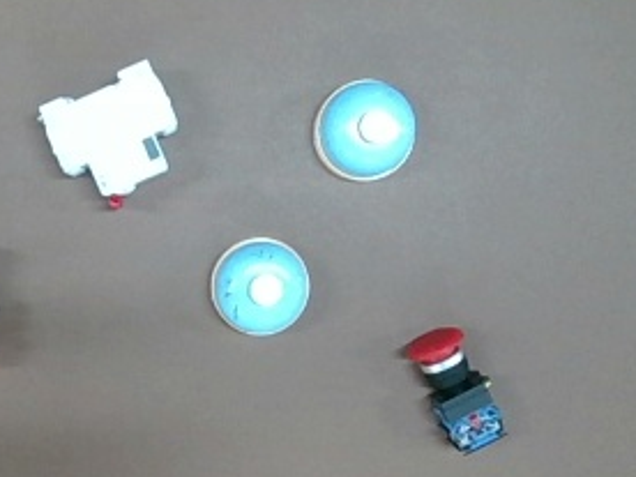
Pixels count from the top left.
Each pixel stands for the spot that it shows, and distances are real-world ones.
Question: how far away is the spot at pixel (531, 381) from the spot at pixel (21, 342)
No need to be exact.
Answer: 343 mm.

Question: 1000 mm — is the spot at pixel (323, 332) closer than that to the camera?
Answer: Yep.

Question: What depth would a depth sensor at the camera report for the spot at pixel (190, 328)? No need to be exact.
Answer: 586 mm.

